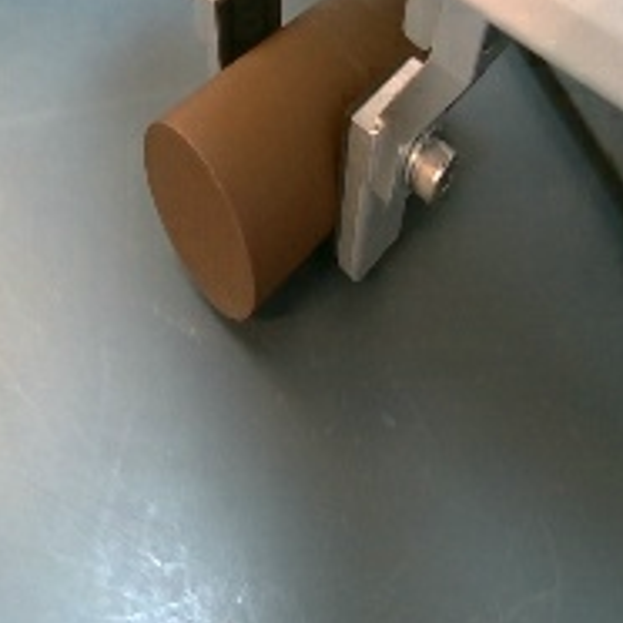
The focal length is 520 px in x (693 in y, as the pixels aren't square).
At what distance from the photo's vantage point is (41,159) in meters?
0.161

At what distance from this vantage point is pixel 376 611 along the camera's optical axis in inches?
4.38

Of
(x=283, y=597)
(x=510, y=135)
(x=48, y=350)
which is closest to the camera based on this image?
(x=283, y=597)

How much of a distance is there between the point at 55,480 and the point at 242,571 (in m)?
0.046

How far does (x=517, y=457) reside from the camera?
12.8cm

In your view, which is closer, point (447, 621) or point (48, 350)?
point (447, 621)

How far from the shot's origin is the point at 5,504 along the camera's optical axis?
11.4cm

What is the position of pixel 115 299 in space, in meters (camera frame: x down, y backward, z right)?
(-0.002, -0.140, -0.054)

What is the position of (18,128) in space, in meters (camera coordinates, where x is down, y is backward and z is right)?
(-0.046, -0.166, -0.098)

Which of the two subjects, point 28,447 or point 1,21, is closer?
point 28,447

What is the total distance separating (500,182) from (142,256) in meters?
0.112

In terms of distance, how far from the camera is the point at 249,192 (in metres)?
0.115

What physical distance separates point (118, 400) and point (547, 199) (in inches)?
5.28

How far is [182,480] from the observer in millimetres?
120

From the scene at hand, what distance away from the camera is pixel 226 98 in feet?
0.394

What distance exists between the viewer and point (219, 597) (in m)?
0.110

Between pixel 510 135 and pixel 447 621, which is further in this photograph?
pixel 510 135

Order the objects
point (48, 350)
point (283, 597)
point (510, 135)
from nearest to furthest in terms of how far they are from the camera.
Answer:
point (283, 597), point (48, 350), point (510, 135)

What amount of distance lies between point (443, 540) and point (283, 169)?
72 mm

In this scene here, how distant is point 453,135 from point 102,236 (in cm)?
11.5

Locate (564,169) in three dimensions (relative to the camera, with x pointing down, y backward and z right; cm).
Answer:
(-3.5, -17.2, 8.1)

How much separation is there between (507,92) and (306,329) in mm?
106

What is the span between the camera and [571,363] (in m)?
0.140
